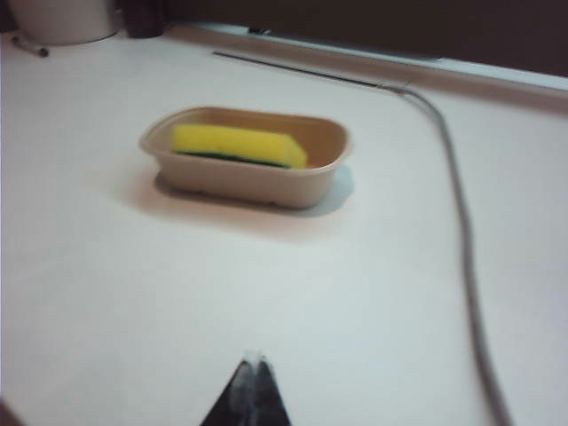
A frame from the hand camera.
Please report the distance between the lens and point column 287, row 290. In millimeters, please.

280

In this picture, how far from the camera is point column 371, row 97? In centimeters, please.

58

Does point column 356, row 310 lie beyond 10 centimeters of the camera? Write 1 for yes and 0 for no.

1

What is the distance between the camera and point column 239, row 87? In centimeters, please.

61

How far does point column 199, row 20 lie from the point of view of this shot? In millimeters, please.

909

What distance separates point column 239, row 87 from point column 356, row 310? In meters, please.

0.44

